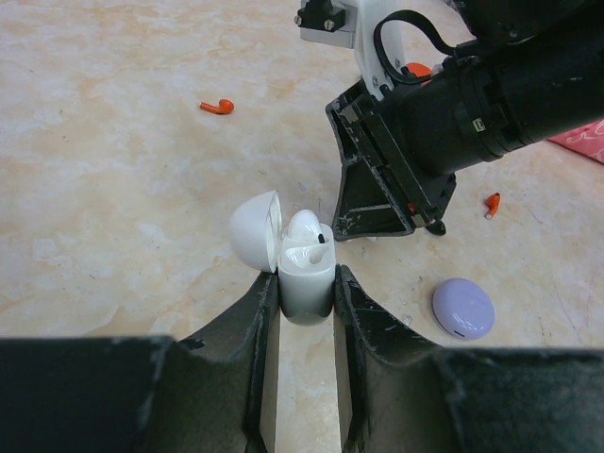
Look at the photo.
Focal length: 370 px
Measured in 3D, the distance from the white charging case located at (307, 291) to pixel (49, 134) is two hundred eighty-seven millimetres.
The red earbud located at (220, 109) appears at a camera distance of three hundred sixty-three millimetres.
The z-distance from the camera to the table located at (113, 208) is two hundred seventy-two millimetres.
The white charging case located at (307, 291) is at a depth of one hundred twenty-two millimetres.
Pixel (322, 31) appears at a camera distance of two hundred twelve millimetres.
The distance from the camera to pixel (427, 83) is two hundred fourteen millimetres.
